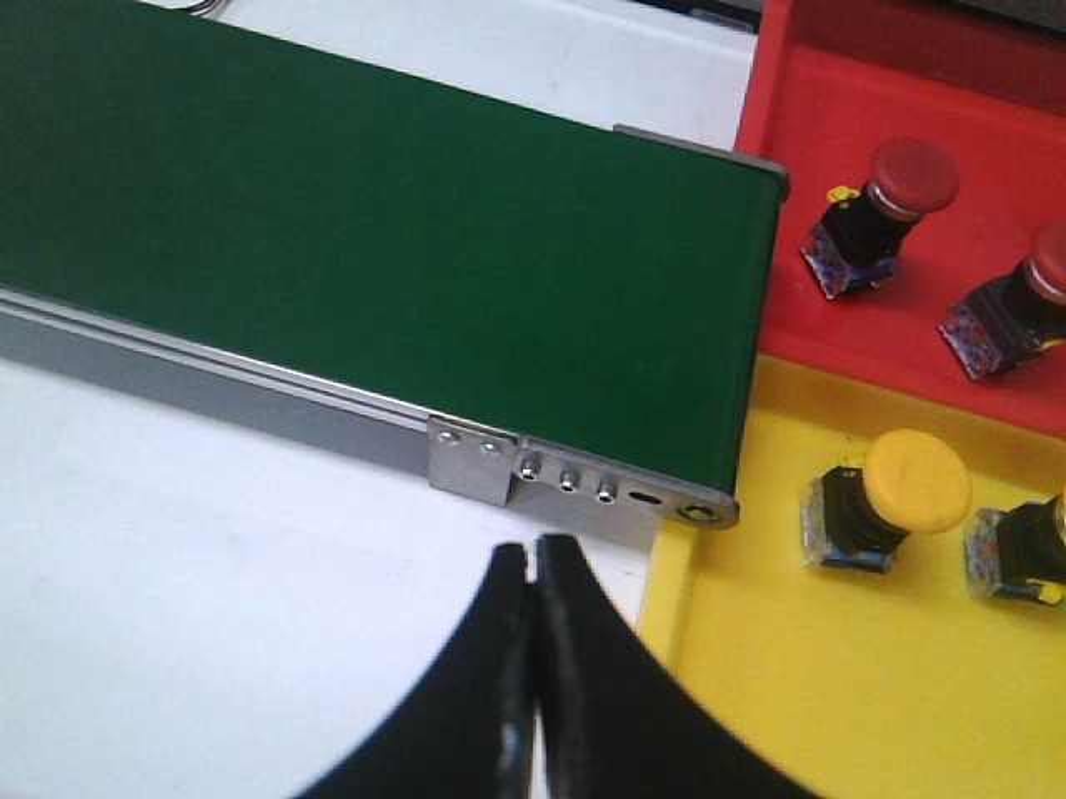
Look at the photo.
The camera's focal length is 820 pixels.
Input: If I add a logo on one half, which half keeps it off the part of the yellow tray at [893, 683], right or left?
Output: left
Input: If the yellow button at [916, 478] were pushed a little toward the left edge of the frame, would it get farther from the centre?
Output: no
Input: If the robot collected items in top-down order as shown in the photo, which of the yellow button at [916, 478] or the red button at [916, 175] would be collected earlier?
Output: the red button
